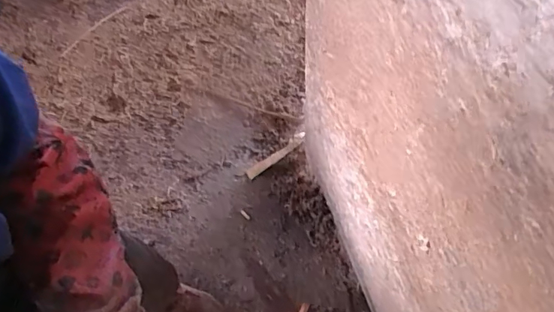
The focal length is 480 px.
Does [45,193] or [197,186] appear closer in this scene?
[45,193]

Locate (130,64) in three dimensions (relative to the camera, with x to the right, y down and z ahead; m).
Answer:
(-0.499, -0.310, 1.618)

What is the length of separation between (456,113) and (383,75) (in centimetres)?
14.9

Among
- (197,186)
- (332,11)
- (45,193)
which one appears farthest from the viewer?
(197,186)

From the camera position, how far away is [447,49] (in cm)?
39.3

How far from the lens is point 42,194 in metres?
0.41

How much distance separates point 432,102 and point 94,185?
33.8cm

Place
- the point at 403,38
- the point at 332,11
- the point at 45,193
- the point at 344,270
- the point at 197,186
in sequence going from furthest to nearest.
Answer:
the point at 197,186
the point at 344,270
the point at 332,11
the point at 403,38
the point at 45,193

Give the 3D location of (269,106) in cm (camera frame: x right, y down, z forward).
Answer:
(-2.5, -15.9, 151.8)

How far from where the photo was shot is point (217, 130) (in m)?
1.51

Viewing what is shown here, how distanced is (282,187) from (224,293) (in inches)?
13.60

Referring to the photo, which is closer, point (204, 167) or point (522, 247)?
point (522, 247)

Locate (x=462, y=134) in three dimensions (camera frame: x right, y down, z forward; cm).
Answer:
(16.4, -1.9, 42.1)

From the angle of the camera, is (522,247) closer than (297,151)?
Yes

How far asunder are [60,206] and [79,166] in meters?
0.05

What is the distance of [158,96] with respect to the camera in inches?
61.74

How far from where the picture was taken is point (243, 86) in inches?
61.81

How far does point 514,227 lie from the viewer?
0.39 meters

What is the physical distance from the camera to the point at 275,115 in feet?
4.92

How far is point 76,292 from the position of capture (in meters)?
0.42

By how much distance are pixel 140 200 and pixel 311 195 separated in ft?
1.71

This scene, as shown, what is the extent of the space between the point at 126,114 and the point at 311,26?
0.95 metres

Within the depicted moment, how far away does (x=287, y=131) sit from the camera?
1462mm
